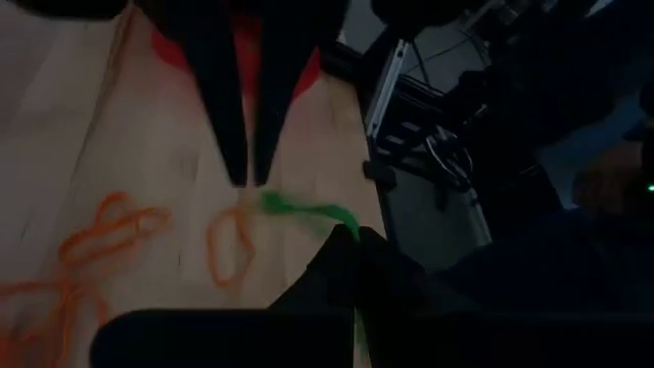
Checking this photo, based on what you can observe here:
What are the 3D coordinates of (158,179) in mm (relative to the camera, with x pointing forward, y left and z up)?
(293, 152, 7)

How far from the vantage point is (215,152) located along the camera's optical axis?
34.1cm

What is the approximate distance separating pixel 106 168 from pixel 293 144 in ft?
0.667

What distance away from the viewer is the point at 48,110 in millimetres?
268

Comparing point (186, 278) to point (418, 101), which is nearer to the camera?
point (186, 278)

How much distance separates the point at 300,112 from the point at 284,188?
13.3 cm

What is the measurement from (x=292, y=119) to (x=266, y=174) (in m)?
0.329

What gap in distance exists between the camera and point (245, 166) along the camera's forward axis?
119 millimetres

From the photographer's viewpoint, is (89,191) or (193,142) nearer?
(89,191)

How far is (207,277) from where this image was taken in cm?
27.6

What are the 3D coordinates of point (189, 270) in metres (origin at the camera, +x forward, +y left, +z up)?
(0.271, 0.115, -0.068)

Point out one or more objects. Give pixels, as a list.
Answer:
- green band [306,209]

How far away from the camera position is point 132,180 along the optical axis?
0.916 feet

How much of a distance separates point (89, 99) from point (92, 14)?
0.175m

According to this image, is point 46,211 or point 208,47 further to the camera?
point 46,211

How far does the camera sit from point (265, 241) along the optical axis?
32.4cm

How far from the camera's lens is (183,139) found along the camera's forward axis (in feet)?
1.075

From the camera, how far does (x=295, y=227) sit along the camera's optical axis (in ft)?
1.161
